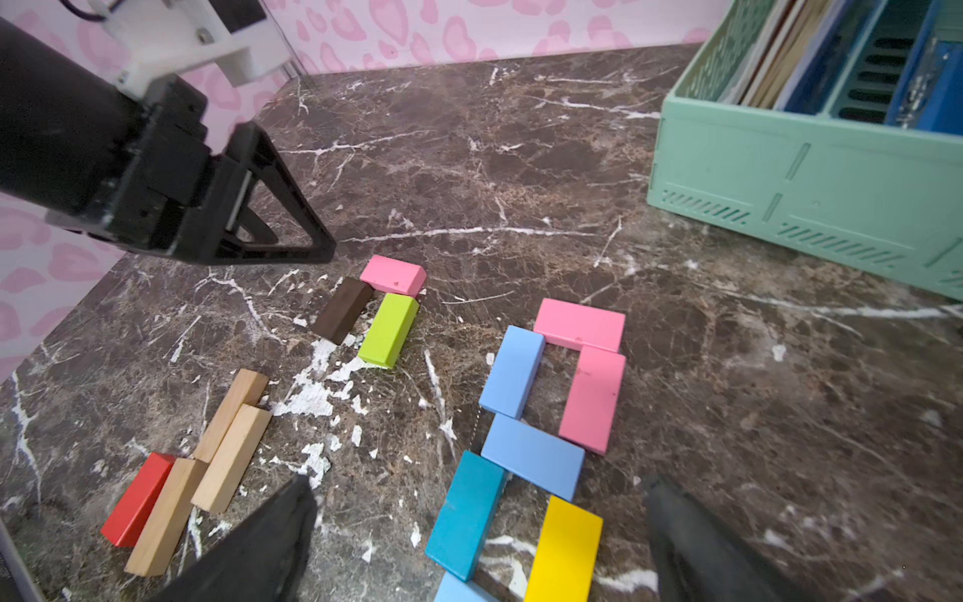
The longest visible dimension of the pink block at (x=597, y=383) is 6.1 cm.
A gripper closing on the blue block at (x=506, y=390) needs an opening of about 3.1 cm.
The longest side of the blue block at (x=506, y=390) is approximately 6.0 cm.
